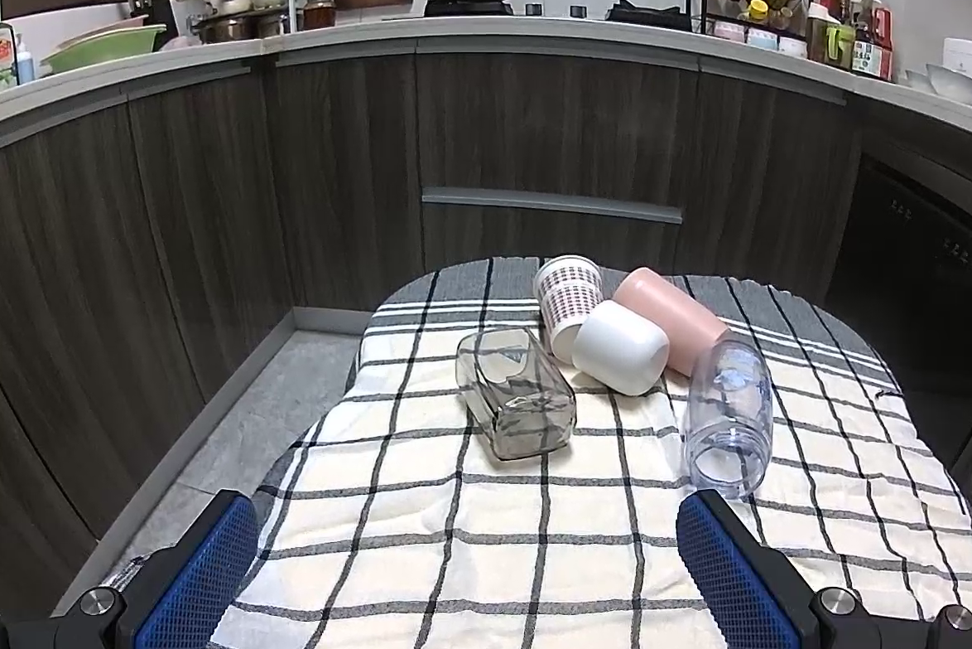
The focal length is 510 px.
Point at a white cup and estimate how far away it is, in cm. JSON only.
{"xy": [620, 346], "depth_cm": 40.2}
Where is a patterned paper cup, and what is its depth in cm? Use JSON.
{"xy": [569, 302], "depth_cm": 45.6}
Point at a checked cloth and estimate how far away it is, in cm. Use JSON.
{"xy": [473, 616], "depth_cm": 25.8}
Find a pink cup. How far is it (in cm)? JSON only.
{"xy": [671, 320], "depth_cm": 43.0}
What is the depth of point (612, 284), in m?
0.600
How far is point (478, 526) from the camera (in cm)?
31.4
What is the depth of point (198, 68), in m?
0.800
